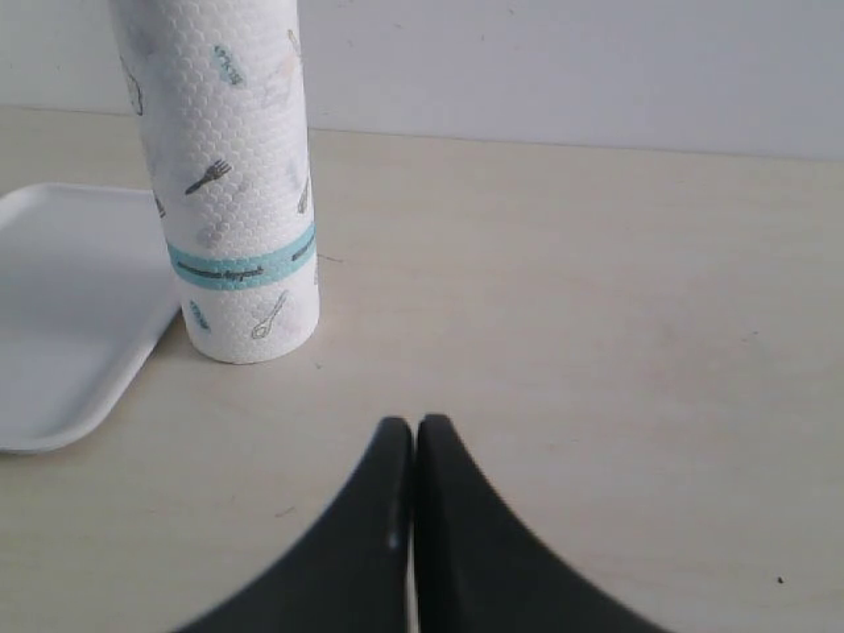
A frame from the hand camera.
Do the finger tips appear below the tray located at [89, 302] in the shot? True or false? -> True.
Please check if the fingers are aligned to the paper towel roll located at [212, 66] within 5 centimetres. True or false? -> False.
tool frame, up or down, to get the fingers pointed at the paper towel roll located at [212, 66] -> Up.
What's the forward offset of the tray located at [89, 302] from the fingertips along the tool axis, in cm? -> 30.2 centimetres.
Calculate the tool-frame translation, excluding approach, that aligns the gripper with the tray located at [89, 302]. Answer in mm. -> 214 millimetres to the left, 88 millimetres down.
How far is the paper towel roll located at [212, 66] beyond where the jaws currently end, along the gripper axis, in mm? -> 195 millimetres.
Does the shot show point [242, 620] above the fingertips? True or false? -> False.
